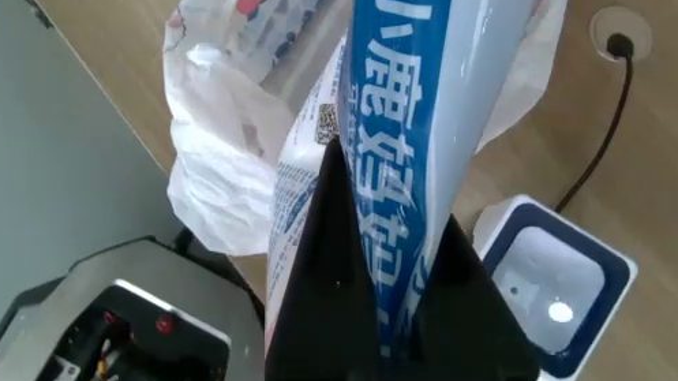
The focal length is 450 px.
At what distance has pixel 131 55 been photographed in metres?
0.395

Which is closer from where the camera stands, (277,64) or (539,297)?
(539,297)

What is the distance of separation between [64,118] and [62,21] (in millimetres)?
831

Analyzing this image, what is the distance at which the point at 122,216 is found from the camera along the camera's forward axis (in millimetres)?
1065

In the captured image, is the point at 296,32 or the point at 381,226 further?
the point at 296,32

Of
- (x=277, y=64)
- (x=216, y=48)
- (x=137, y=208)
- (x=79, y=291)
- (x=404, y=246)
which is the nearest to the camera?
(x=404, y=246)

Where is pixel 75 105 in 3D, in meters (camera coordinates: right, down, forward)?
(-0.674, -0.217, 1.112)

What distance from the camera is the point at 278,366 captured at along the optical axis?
66 millimetres

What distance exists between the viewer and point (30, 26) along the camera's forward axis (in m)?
1.151

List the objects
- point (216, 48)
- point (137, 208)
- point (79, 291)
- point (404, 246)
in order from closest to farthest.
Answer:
point (404, 246)
point (216, 48)
point (79, 291)
point (137, 208)

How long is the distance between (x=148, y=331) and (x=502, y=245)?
2.361ft

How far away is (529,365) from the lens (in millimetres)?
67

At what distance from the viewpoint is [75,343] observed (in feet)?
2.681

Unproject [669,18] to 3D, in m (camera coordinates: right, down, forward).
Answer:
(0.307, -0.160, 0.413)

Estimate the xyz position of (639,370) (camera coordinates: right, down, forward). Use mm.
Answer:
(233, 140, 355)

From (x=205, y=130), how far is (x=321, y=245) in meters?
0.217

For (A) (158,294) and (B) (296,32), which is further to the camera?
(A) (158,294)

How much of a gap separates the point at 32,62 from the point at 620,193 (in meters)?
1.332

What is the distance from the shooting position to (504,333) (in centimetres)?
7.1

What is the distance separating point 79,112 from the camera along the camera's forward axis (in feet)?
3.638

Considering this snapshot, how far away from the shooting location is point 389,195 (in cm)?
7.1

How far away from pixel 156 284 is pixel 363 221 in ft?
2.803

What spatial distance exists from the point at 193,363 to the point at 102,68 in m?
0.603
